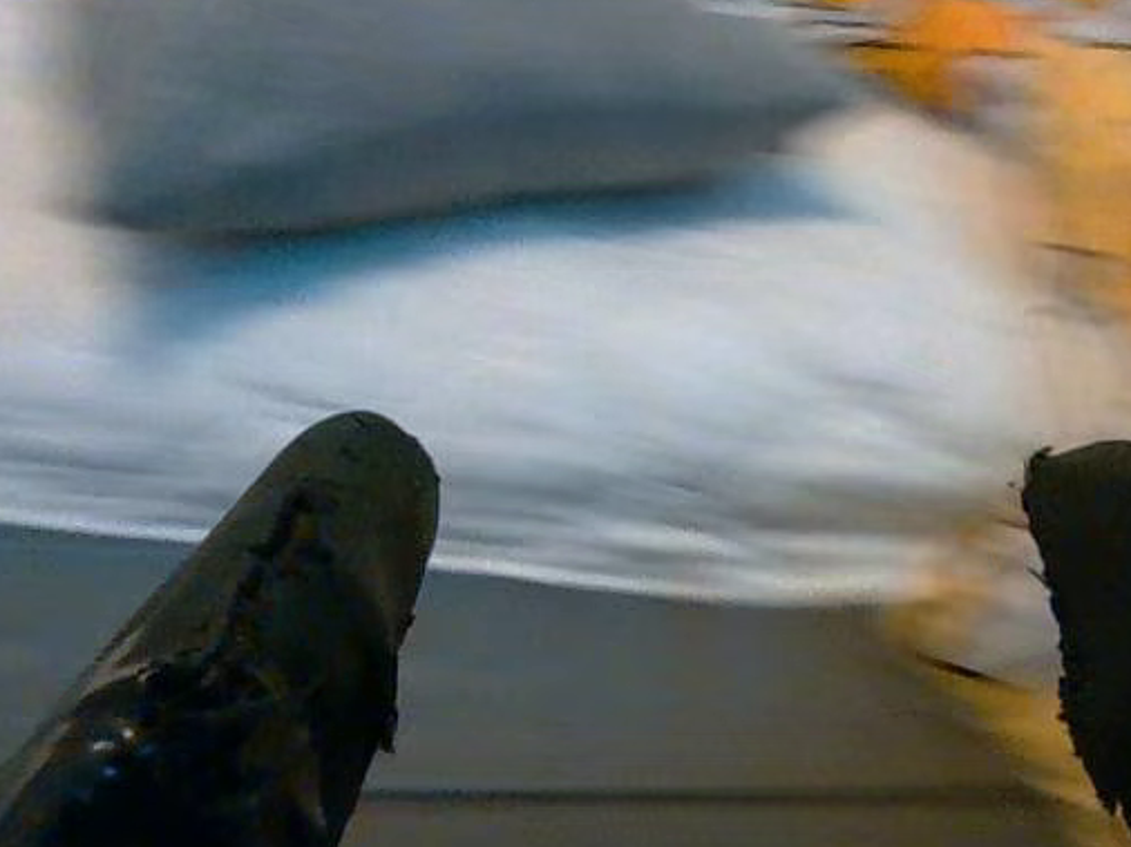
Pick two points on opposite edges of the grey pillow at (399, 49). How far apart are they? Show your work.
Real span ≈ 31.6 cm
Edge pixels: (75, 90), (732, 8)
Span in pixels = √((732 - 75)² + (90 - 8)²) = 662 px
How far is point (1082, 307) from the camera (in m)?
0.503
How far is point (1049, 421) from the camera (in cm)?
46.7
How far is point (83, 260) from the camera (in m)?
0.429
